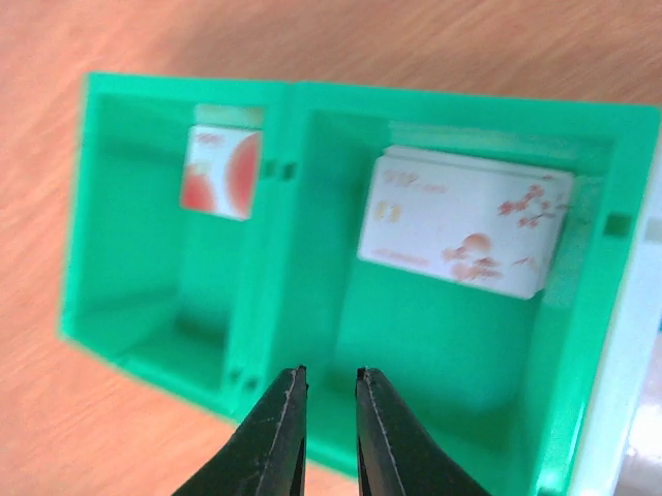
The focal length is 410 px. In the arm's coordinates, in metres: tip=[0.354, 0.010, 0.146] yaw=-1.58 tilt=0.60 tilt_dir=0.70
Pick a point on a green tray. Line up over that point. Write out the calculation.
Green tray: pixel (201, 304)
Where the gripper would land: (433, 307)
Error right in the picture ≈ -0.154 m
Error up in the picture ≈ -0.007 m
Picture right, in the arm's axes = (cos(yaw), sin(yaw)) = (cos(-1.58), sin(-1.58)) = (-0.009, -1.000)
Picture up, in the arm's axes = (-sin(yaw), cos(yaw)) = (1.000, -0.009)
Move = error right × picture right + error up × picture up = -0.154 × (-0.009, -1.000) + (-0.007) × (1.000, -0.009) = (-0.006, 0.154) m
Goal = tip + move = (0.354, 0.010) + (-0.006, 0.154) = (0.348, 0.164) m
Distance to move = √((-0.006)² + 0.154²) = 0.154 m
Already lined up (within 0.02 m)? 0.154 ≥ 0.02, so no
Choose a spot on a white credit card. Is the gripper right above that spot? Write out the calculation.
White credit card: pixel (451, 222)
Where the gripper would land: (433, 307)
Error right in the picture ≈ 0.012 m
Error up in the picture ≈ 0.044 m
Picture right, in the arm's axes = (cos(yaw), sin(yaw)) = (cos(-1.58), sin(-1.58)) = (-0.009, -1.000)
Picture up, in the arm's axes = (-sin(yaw), cos(yaw)) = (1.000, -0.009)
Move = error right × picture right + error up × picture up = 0.012 × (-0.009, -1.000) + 0.044 × (1.000, -0.009) = (0.044, -0.012) m
Goal = tip + move = (0.354, 0.010) + (0.044, -0.012) = (0.398, -0.002) m
Distance to move = √(0.044² + (-0.012)²) = 0.046 m
Lined up (within 0.02 m)? 0.046 ≥ 0.02, so no
